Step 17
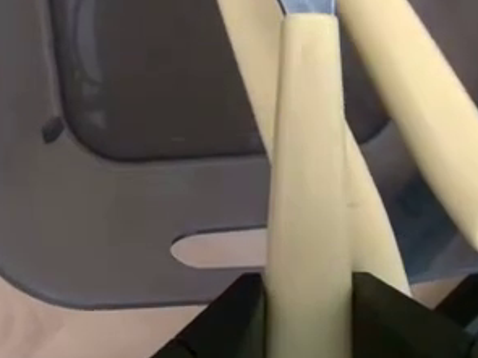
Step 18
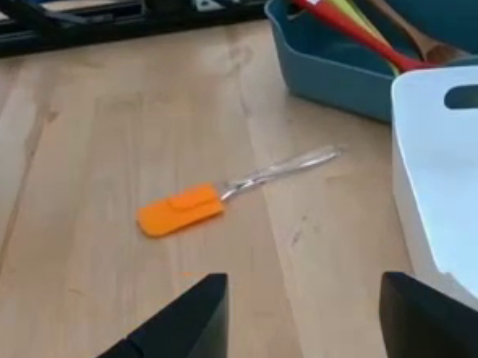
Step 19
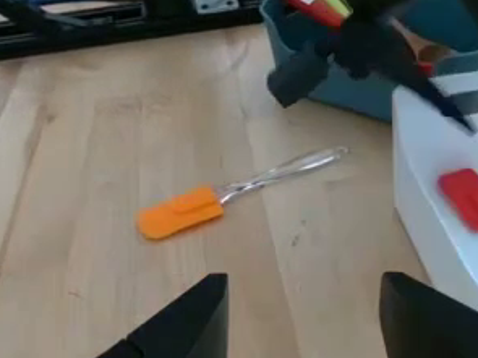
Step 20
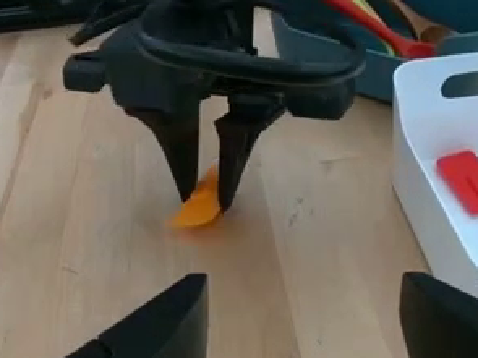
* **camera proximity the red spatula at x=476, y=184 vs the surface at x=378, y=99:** the red spatula at x=476, y=184
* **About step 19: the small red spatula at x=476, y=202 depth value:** 342 millimetres
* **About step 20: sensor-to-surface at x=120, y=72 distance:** 272 millimetres
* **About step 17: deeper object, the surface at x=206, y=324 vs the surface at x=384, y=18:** the surface at x=384, y=18
